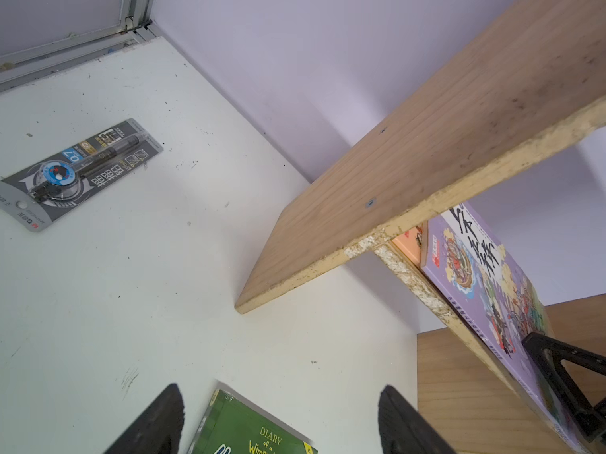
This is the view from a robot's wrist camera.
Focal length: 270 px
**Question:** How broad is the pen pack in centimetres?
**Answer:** 5.9cm.

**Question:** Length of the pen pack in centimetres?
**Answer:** 17.8cm.

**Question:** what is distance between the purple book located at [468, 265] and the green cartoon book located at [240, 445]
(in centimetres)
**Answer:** 28.3cm.

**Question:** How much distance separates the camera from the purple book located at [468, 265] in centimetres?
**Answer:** 25.2cm.

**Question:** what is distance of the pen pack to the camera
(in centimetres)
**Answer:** 26.5cm.

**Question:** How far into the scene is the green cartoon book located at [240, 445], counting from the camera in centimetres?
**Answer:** 27.7cm.

